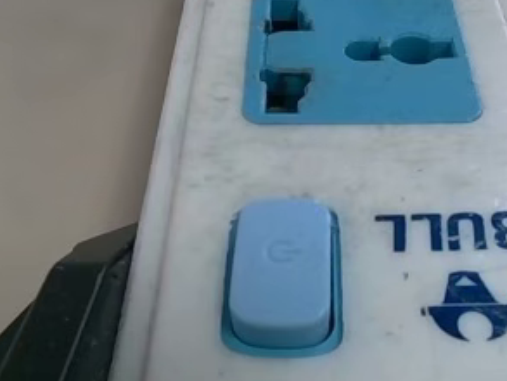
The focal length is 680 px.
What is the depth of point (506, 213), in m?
0.081
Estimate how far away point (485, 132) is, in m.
0.091
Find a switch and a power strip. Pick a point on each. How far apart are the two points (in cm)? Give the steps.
Switch: pixel (281, 274), depth ~ 7.3 cm
Power strip: pixel (378, 338), depth ~ 7.1 cm
Difference across the image ~ 1.2 cm
Depth difference = 7.3 - 7.1 = 0.2 cm
Straight-line distance = sqrt(difference across the image**2 + depth difference**2) = sqrt(1.2**2 + 0.2**2) = 1.2 cm
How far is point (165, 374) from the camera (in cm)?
6.9
